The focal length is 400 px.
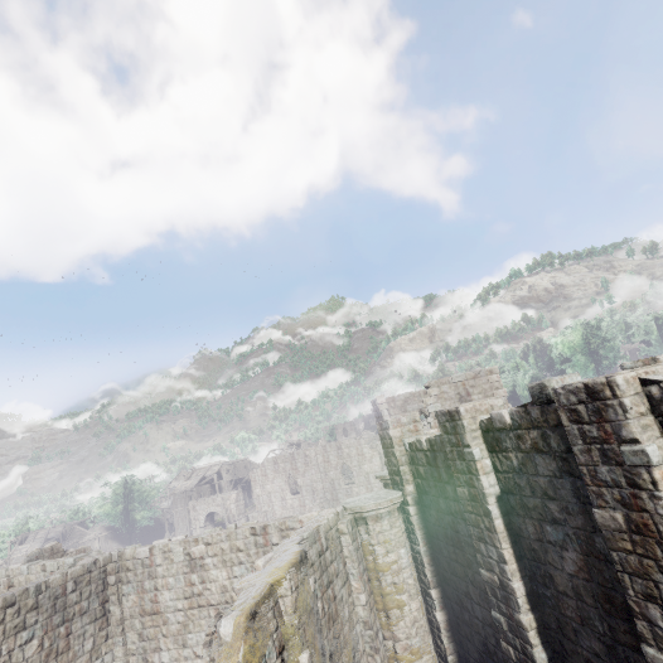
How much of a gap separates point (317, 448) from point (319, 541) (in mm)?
44495

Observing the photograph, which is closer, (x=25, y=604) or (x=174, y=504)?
(x=25, y=604)

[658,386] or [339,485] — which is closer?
[658,386]

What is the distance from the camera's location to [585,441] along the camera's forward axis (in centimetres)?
640

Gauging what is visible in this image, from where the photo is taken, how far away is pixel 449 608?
41.3 feet

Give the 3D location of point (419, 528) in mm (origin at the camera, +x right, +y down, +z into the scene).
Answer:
(3000, 6818, 13371)

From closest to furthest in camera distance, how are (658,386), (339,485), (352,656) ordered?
(658,386) < (352,656) < (339,485)

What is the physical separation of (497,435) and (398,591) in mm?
7346

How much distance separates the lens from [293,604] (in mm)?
8240

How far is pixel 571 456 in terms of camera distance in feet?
23.6

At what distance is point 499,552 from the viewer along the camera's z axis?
8940mm

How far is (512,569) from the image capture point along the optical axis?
872 cm

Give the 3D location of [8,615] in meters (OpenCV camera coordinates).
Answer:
(-9.74, 8.65, 11.94)

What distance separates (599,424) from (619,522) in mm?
1520

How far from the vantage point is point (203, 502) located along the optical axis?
5881 centimetres

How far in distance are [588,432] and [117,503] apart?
79735 millimetres

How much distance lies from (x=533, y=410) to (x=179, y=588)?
555 inches

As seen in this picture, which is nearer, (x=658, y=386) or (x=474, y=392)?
(x=658, y=386)

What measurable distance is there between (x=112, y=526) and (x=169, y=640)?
71.9m

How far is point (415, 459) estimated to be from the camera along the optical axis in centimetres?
1354

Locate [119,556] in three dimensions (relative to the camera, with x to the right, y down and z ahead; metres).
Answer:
(-8.38, 9.00, 15.67)

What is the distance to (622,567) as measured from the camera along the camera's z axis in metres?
6.03

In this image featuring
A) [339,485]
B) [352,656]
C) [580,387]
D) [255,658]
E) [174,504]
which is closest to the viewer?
[580,387]
